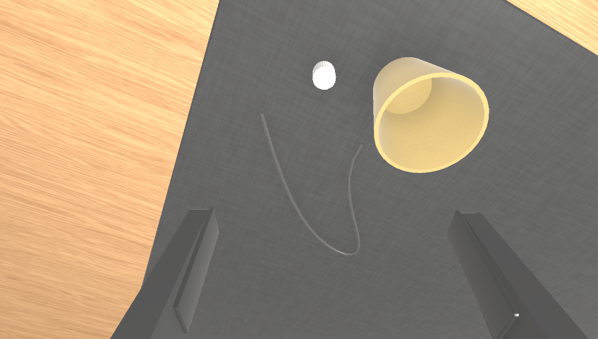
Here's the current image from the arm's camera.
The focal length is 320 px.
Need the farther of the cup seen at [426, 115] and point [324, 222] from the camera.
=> I think point [324, 222].
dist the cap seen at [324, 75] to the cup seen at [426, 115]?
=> Approximately 10.2 centimeters.
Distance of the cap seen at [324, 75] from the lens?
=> The cap seen at [324, 75] sits about 27.5 centimeters away.
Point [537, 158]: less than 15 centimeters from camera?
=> no
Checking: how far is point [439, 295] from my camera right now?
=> Approximately 47.2 centimeters.
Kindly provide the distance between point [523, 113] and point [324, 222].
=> My estimate is 24.1 centimeters.
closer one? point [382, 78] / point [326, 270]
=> The closer one is point [382, 78].
